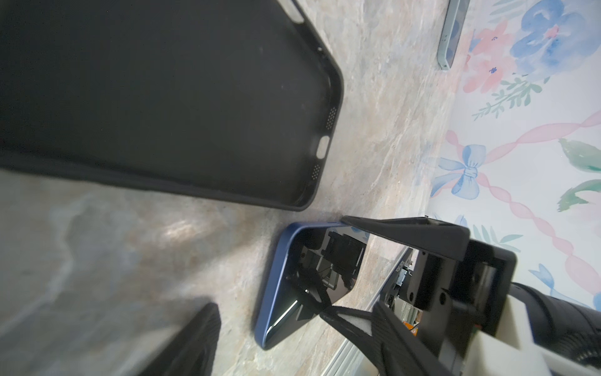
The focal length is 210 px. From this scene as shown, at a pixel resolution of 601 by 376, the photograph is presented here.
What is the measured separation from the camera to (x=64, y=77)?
46 mm

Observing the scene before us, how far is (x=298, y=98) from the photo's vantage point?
0.102m

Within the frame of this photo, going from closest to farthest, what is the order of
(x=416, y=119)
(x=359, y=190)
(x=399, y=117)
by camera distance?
(x=359, y=190), (x=399, y=117), (x=416, y=119)

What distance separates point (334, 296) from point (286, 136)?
0.436ft

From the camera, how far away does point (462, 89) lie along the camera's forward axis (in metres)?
0.567

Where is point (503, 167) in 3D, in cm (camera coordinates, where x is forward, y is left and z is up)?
(54.1, -54.1, 6.0)

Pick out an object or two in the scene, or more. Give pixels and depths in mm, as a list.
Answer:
- empty black phone case (163,97): 61 mm
- wall (495,38): 510 mm

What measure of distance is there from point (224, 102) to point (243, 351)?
123 millimetres

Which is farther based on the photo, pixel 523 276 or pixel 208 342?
pixel 523 276

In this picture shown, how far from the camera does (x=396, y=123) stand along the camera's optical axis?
0.226 meters

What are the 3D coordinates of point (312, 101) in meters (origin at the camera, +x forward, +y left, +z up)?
(0.110, -0.009, 0.045)

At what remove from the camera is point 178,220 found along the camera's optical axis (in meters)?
0.074

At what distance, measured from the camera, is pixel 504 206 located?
1.816 ft

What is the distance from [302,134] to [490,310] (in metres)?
0.149

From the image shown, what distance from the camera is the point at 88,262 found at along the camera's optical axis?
58mm

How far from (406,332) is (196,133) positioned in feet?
0.315

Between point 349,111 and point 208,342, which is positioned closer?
point 208,342

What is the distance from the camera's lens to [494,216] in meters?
0.570
